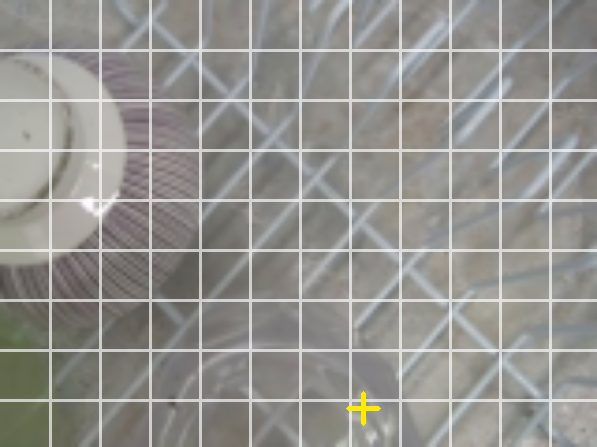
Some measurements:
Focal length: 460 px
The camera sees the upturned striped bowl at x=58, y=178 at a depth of 13.2 cm.
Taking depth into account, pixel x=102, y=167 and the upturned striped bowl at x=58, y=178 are 1.6 cm apart.
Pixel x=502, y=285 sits 22.4 cm from the camera.
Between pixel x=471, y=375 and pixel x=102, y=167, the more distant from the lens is pixel x=471, y=375.
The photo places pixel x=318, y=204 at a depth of 22.3 cm.
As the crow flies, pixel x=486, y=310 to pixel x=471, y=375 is 2.9 cm.
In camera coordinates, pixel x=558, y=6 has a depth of 24.7 cm.
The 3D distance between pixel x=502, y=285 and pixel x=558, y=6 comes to 13.2 cm.
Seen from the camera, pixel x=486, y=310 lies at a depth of 22.2 cm.
